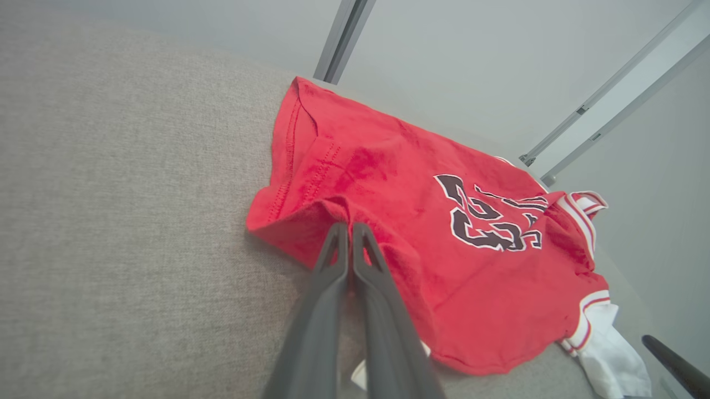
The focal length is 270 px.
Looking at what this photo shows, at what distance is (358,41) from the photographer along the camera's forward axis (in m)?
0.62

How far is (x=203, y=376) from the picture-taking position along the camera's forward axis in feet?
0.35

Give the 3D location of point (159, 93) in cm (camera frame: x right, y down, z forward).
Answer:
(-14.0, -7.1, 19.6)

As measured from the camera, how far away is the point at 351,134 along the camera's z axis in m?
0.26

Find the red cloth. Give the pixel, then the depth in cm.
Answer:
(389, 167), 23.3 cm

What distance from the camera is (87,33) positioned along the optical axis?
215mm

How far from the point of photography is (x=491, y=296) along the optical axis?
200mm

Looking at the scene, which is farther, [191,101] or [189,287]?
[191,101]

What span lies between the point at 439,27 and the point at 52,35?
67.7cm

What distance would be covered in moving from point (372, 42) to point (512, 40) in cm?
39.1

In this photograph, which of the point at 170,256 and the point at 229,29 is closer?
the point at 170,256

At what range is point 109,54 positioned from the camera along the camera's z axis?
0.21 m

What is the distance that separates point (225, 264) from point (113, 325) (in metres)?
0.05

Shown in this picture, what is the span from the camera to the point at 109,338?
3.96 inches

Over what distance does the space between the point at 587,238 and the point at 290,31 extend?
0.59 meters

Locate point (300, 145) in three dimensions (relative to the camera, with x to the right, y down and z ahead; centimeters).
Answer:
(-4.0, -3.6, 21.2)

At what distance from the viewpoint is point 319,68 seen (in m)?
0.63

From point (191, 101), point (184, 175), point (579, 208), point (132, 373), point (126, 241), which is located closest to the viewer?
point (132, 373)
